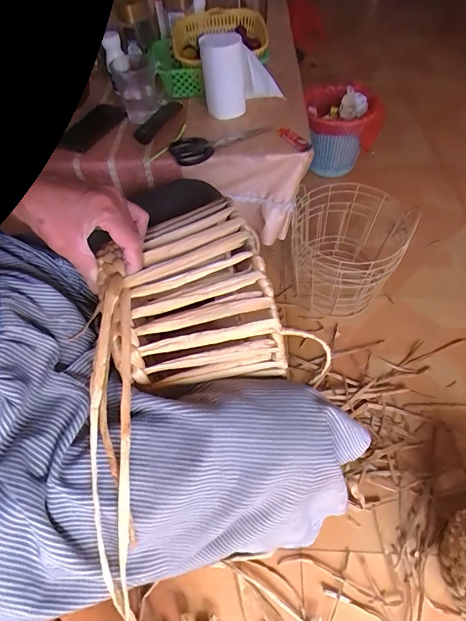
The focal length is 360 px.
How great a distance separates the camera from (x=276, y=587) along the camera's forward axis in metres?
0.63

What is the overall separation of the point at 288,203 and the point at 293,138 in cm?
11.7

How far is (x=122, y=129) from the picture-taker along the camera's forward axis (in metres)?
0.71

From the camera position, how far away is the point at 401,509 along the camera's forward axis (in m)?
0.69

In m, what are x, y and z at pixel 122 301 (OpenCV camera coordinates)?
(-0.110, -0.009, 0.357)

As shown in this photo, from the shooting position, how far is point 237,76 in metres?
0.67

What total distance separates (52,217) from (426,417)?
31.70 inches

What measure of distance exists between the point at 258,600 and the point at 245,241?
2.071 feet

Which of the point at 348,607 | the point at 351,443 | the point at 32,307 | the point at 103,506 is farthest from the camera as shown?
the point at 348,607

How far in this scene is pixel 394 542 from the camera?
65.9 cm

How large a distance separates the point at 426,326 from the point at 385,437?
0.36 meters

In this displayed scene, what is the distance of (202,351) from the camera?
0.37m

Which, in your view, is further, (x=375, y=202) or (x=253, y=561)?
(x=375, y=202)

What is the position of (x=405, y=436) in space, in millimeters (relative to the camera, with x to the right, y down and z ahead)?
(366, 268, 764)

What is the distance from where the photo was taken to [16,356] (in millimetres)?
346

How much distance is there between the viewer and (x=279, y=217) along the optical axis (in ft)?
2.38

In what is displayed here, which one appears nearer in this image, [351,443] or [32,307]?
[32,307]

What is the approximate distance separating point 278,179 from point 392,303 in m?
0.52

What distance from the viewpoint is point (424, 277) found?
974 mm

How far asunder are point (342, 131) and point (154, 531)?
46.31 inches

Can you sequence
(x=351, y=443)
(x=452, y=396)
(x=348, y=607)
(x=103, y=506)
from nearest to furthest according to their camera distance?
(x=103, y=506), (x=351, y=443), (x=348, y=607), (x=452, y=396)

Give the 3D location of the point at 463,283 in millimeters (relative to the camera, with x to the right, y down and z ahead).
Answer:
(629, -74, 977)
